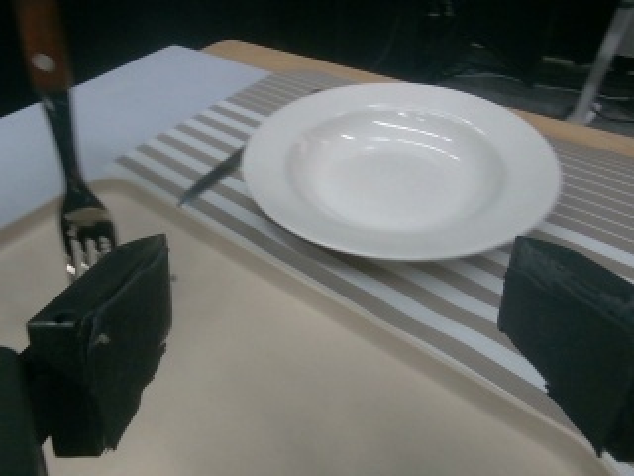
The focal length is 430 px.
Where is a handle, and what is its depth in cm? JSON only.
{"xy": [46, 36], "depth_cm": 15.2}
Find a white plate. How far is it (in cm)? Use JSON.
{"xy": [399, 171], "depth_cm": 33.1}
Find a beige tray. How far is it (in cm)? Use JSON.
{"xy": [292, 391], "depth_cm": 21.3}
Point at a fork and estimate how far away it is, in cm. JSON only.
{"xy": [88, 231], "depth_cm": 18.8}
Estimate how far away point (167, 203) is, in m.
0.313
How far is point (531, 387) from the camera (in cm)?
20.8
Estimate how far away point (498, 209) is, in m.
0.263
